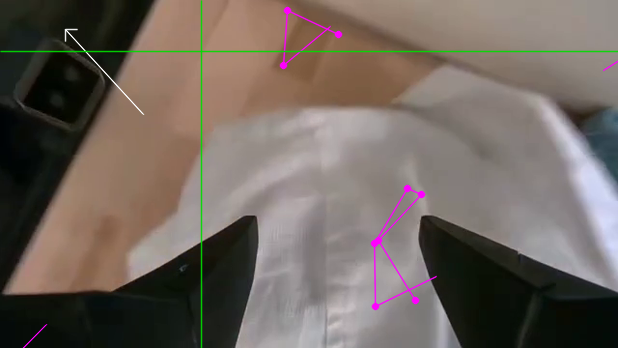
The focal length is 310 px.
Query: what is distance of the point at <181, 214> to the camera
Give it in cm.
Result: 21.1
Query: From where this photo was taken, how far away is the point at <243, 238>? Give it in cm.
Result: 8.7
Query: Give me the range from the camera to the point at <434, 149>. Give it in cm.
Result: 21.9
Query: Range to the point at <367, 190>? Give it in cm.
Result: 21.6
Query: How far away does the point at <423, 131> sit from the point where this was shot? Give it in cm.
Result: 22.1
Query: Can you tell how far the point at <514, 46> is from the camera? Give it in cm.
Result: 20.1
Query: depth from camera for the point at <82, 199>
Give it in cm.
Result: 21.4
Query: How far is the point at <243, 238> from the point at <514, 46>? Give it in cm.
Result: 21.4
